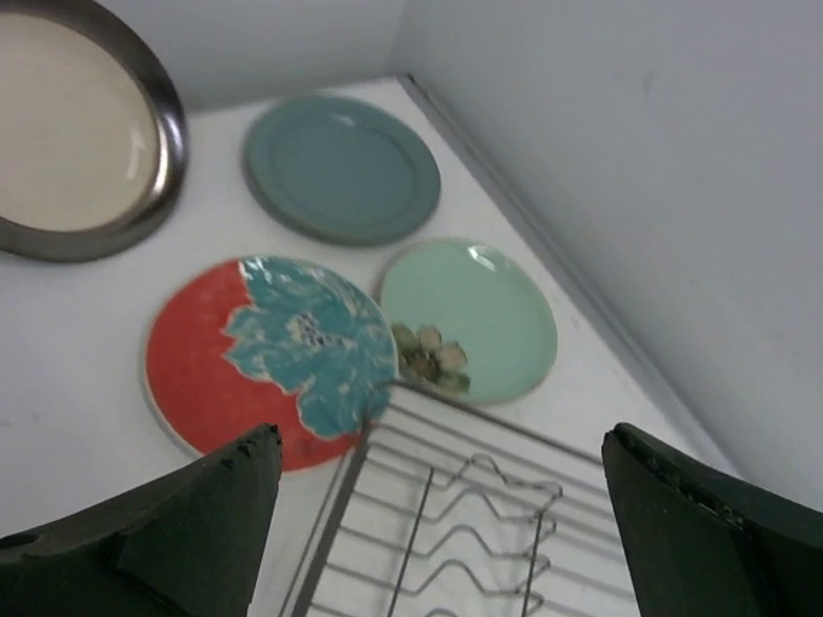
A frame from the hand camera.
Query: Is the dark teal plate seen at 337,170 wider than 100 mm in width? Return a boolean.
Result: True
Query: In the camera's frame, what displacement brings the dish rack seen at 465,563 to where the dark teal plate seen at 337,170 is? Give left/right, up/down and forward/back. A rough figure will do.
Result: 140 mm to the left; 385 mm up; 163 mm forward
